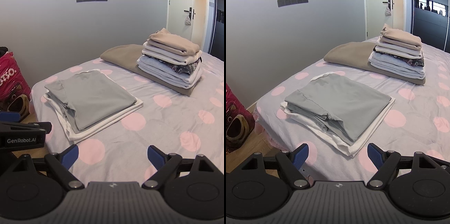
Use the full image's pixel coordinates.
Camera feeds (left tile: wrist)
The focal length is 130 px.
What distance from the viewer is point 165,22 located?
1.84 metres

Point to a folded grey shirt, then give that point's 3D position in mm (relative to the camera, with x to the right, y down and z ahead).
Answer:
(91,98), at (-63, -43, 402)

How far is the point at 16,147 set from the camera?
10.2 centimetres

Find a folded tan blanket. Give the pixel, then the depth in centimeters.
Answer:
(121, 53), 65.8 centimeters

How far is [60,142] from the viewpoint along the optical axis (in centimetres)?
33.4

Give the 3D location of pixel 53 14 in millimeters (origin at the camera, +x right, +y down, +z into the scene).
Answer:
(-598, -1010, 939)

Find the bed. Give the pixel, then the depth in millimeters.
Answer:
(176, 121), 366 millimeters

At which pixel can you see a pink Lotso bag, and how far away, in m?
(7, 82), 0.826 m

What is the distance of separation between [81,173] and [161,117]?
279 mm

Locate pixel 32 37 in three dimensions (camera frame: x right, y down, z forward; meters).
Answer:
(-0.808, -0.757, 0.959)

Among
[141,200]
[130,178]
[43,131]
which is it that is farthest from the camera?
[130,178]

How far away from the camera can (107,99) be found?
40.3cm

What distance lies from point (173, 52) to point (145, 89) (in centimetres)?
18.3

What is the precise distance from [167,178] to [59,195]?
57 mm

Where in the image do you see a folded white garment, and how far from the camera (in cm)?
(90, 131), 33.7 cm

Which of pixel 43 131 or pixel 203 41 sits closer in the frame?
pixel 43 131

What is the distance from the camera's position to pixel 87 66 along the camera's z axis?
69.6 centimetres

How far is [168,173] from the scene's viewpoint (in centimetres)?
6.4

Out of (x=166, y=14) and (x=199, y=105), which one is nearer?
(x=199, y=105)

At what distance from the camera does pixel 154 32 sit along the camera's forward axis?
1.83 metres

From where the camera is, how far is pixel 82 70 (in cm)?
65.1

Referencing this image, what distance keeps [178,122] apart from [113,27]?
1.55 m

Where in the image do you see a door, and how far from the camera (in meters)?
(181, 20), 1.506 meters
